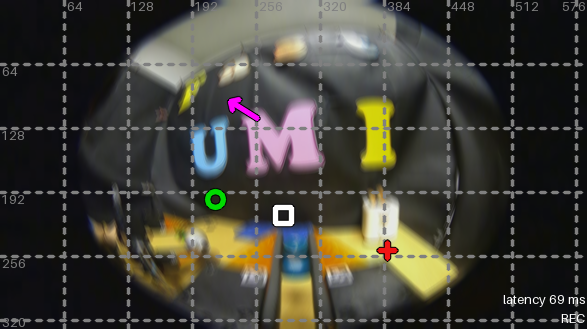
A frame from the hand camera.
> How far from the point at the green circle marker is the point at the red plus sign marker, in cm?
About 95.2 centimeters.
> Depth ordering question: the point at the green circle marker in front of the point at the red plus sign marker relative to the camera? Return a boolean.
False
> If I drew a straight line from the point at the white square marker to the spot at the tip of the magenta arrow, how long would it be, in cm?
Straight line: 85.3 centimeters.
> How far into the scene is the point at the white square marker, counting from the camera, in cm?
Somewhere near 72.6 centimeters.
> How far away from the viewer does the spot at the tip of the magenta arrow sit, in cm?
Depth: 80.1 centimeters.
